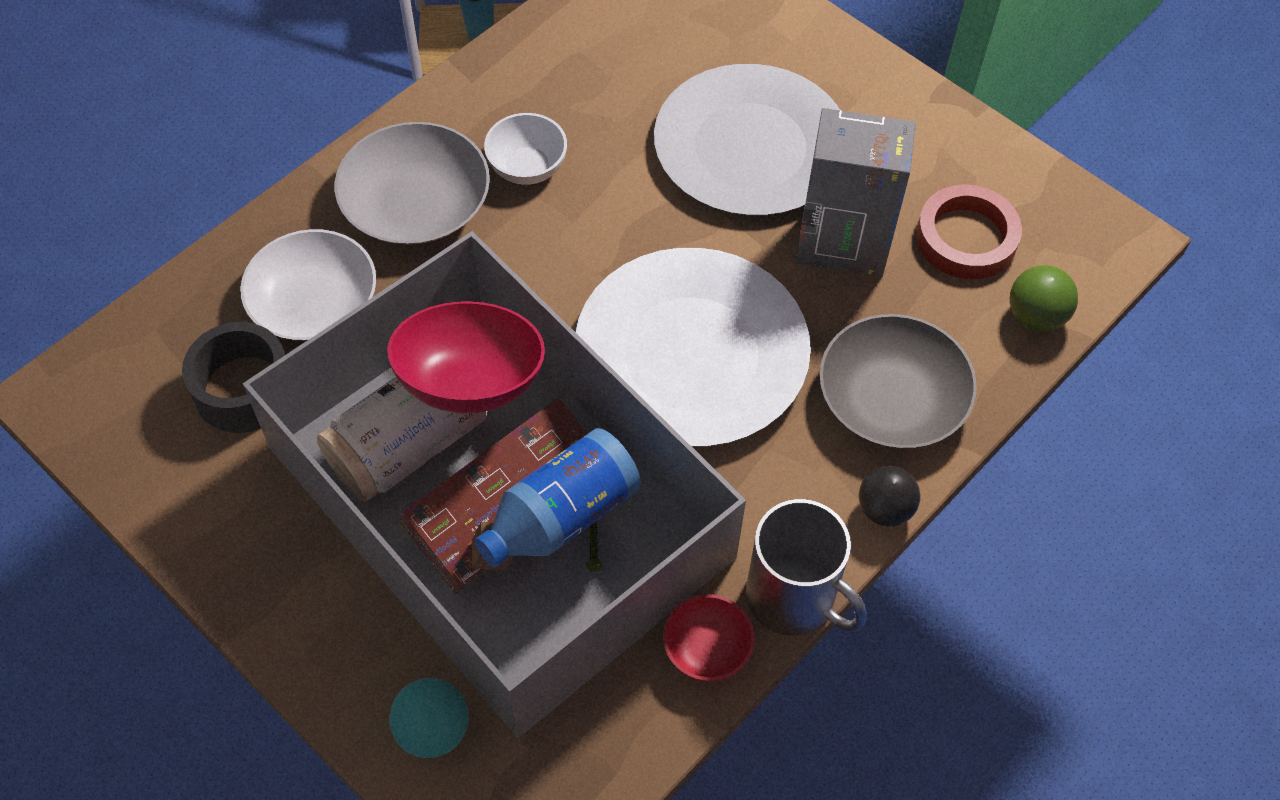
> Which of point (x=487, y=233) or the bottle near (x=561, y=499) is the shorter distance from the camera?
the bottle near (x=561, y=499)
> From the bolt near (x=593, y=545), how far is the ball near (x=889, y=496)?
0.27 m
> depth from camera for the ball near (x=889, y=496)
1.36 m
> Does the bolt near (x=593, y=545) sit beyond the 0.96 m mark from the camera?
yep
